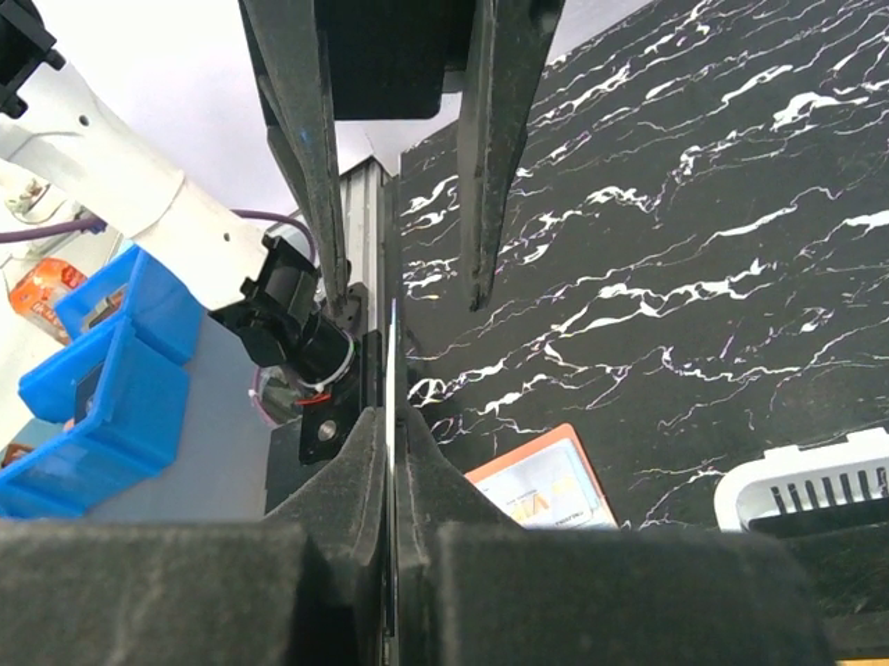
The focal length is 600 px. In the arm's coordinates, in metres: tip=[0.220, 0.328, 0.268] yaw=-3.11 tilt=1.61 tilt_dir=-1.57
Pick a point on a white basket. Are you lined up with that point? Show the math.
White basket: at (878, 465)
Spot straight below the gripper: (658, 654)
Offset right in the image ≈ 0.125 m
Offset up in the image ≈ 0.052 m
Image right, in the arm's axes = (cos(yaw), sin(yaw)) = (cos(-3.11), sin(-3.11)) = (-1.000, -0.032)
Image up, in the arm's axes = (-sin(yaw), cos(yaw)) = (0.032, -1.000)
Move = offset right * image right + offset up * image up = 0.125 * (-1.000, -0.032) + 0.052 * (0.032, -1.000) = (-0.123, -0.056) m
Goal = tip + move = (0.220, 0.328) + (-0.123, -0.056) = (0.097, 0.272) m
Length of the move = sqrt((-0.123)^2 + (-0.056)^2) = 0.135 m
Lined up (within 0.02 m)? 0.135 >= 0.02, so no
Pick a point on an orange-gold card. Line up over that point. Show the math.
Orange-gold card: at (539, 482)
Spot straight below the gripper: (658, 654)
Offset right in the image ≈ -0.042 m
Offset up in the image ≈ 0.107 m
Image right, in the arm's axes = (cos(yaw), sin(yaw)) = (cos(-3.11), sin(-3.11)) = (-1.000, -0.032)
Image up, in the arm's axes = (-sin(yaw), cos(yaw)) = (0.032, -1.000)
Move = offset right * image right + offset up * image up = -0.042 * (-1.000, -0.032) + 0.107 * (0.032, -1.000) = (0.045, -0.106) m
Goal = tip + move = (0.220, 0.328) + (0.045, -0.106) = (0.265, 0.222) m
Length of the move = sqrt(0.045^2 + (-0.106)^2) = 0.115 m
Lined up before the move (within 0.02 m)? 0.115 >= 0.02, so no
